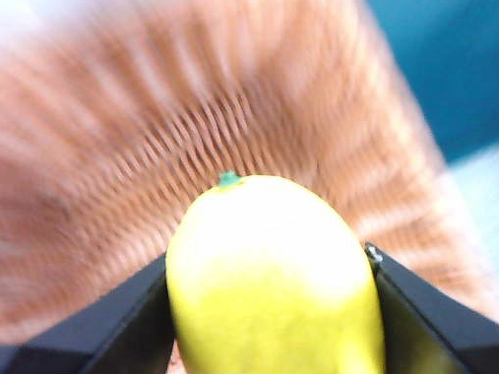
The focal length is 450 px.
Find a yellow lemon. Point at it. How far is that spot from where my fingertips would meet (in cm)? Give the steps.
Where the fingertips would meet: pixel (274, 259), depth ≈ 13.3 cm
Yellow lemon: pixel (272, 288), depth ≈ 9.2 cm
Forward = object depth - fingertip depth = 9.2 - 13.3 = -4.1 cm
Right of the fingertips ≈ 0.0 cm
Down from the fingertips ≈ -0.2 cm
Distance = √(forward² + right² + down²) = √((-4.1)² + 0.0² + (-0.2)²) = 4.1 cm
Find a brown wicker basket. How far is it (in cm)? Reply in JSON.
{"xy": [94, 124], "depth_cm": 22.9}
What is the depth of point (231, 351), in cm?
9.2
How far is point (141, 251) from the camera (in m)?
0.228
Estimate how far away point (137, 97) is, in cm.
23.0
